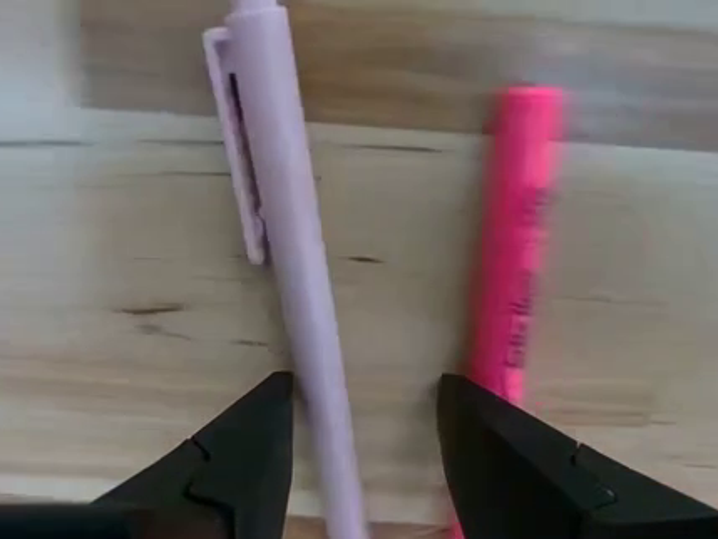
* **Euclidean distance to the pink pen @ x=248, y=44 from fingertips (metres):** 0.07
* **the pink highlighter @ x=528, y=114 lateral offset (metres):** right 0.02
